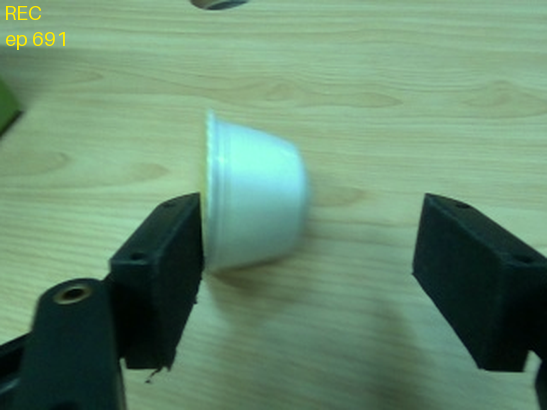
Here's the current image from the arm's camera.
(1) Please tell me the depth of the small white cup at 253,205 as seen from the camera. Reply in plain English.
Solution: Its depth is about 11 centimetres.
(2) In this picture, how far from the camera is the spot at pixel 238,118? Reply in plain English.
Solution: Depth: 18 centimetres.
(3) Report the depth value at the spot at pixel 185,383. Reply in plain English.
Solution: The camera is 11 centimetres from the spot at pixel 185,383.
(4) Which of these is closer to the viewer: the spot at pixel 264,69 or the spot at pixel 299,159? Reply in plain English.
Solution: I'd say the spot at pixel 299,159.
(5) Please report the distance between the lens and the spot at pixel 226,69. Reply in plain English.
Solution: The camera is 21 centimetres from the spot at pixel 226,69.
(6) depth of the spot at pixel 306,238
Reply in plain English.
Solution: I'd estimate 14 centimetres.
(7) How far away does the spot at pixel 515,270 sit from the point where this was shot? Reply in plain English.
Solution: Approximately 6 centimetres.
